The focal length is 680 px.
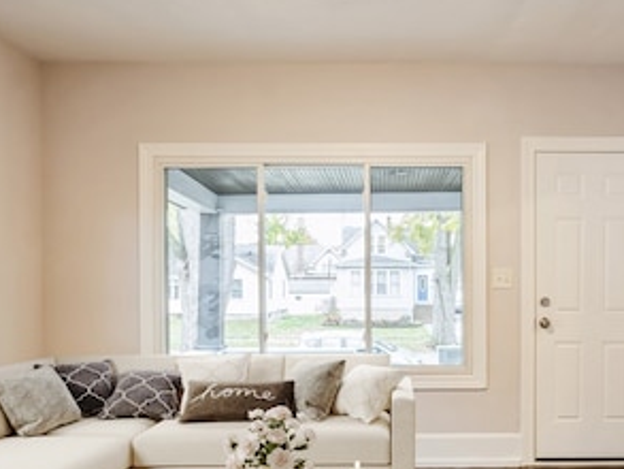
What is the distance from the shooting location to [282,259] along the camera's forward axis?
16.1 ft

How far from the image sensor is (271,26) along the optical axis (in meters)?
4.23

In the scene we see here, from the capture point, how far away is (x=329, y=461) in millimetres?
3604

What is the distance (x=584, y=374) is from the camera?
4.52m

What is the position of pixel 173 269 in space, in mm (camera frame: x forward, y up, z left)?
(4968, -265, 960)

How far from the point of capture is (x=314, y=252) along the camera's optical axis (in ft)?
16.1

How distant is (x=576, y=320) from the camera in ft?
14.9

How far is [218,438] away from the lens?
12.1 ft

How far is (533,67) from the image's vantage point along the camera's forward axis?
4.74 meters

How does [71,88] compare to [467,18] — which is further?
[71,88]

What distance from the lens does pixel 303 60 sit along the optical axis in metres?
4.83

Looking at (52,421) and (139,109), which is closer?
(52,421)

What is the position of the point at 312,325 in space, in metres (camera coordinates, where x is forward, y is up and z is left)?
(4.86, -0.66, -0.01)

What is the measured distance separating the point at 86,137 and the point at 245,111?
3.70ft

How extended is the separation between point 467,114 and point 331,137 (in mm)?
966

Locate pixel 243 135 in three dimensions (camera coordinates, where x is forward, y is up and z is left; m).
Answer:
(4.92, 0.67, 0.45)

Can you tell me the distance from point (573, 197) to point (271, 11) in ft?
7.70

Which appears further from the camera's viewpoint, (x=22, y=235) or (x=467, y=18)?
(x=22, y=235)

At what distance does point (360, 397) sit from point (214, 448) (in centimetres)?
86

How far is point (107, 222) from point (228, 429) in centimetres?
193

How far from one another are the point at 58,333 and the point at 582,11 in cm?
400
